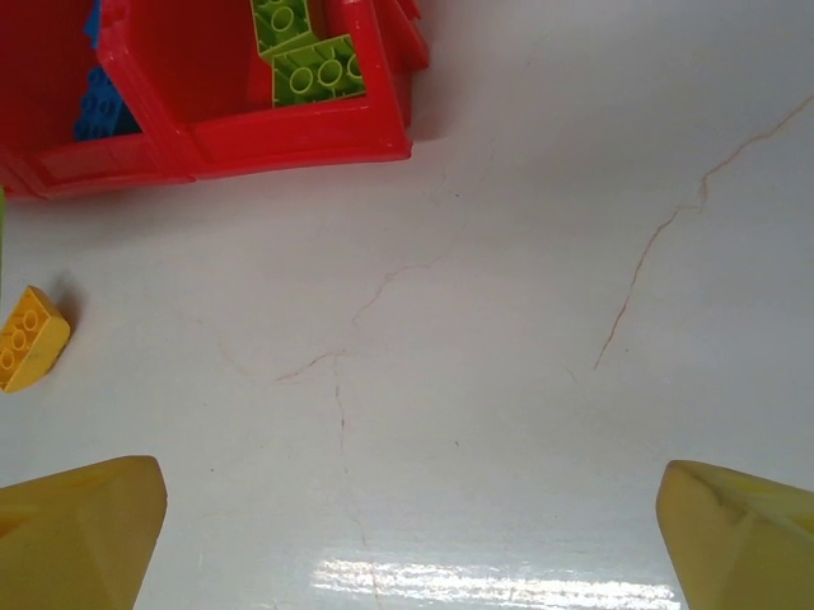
- TCP-closest the yellow brick located at (32, 338) or the tray located at (255, 146): the tray
